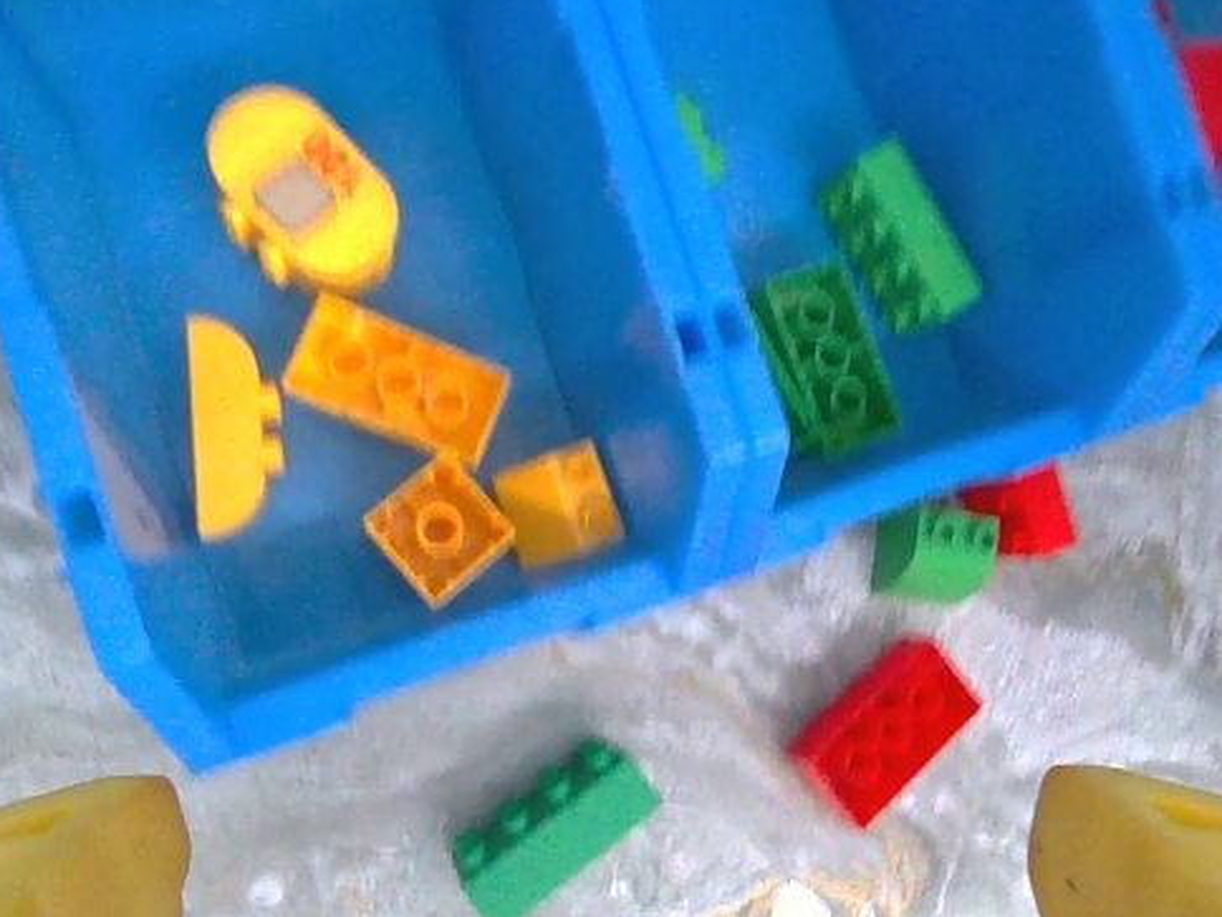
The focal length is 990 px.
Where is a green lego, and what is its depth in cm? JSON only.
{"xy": [592, 797], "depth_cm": 30.3}
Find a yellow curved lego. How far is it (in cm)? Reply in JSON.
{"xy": [306, 200], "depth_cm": 29.7}
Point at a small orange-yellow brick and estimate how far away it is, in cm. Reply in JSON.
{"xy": [559, 503], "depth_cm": 31.0}
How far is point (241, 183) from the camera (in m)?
0.294
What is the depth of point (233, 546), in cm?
31.3
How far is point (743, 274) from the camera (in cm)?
36.4
